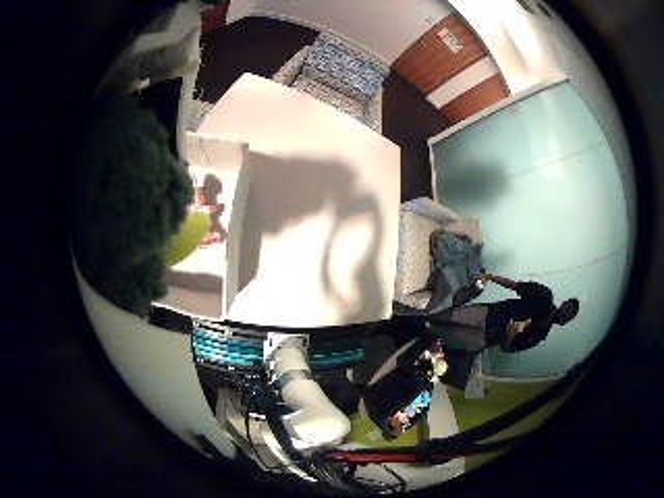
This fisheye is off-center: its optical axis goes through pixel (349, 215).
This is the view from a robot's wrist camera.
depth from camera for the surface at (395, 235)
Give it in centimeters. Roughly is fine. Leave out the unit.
63
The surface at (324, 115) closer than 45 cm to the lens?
no
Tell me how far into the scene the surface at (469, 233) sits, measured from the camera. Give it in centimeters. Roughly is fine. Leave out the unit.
120
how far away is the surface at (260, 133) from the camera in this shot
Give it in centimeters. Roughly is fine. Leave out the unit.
42
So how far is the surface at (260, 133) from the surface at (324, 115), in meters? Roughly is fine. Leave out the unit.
0.27
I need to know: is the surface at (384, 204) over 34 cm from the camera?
yes
